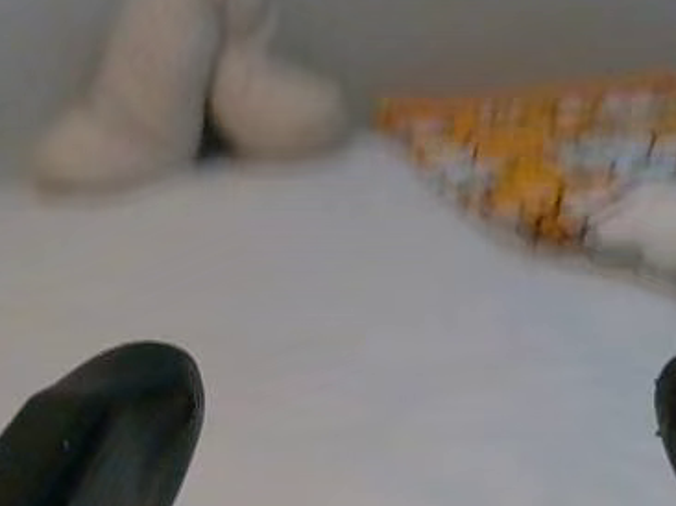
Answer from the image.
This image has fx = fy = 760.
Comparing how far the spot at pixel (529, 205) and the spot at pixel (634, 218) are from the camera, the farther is the spot at pixel (529, 205).
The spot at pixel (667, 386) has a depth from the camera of 102 mm.
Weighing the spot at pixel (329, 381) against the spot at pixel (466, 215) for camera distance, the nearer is the spot at pixel (329, 381).
